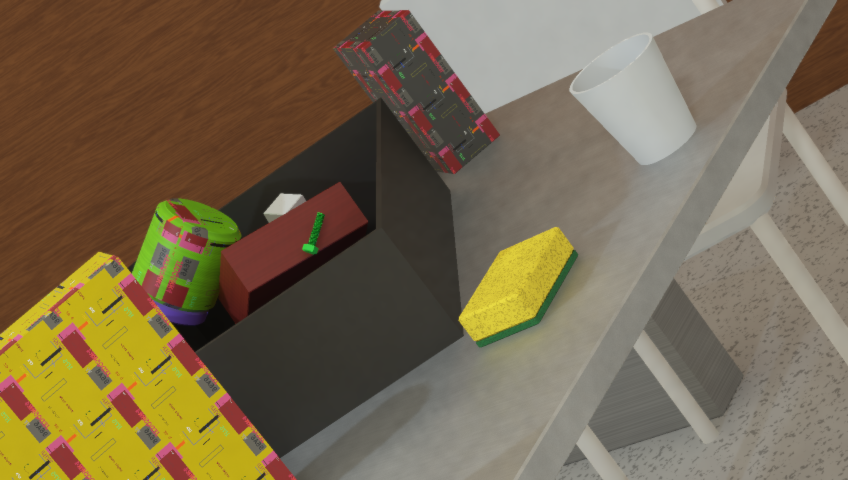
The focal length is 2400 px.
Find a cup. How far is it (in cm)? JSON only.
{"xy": [636, 99], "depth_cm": 206.3}
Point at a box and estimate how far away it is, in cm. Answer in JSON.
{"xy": [417, 88], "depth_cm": 242.9}
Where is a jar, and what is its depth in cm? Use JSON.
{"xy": [184, 258], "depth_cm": 227.8}
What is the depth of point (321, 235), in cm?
224.9
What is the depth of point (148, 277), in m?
2.293
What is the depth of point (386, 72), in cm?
241.6
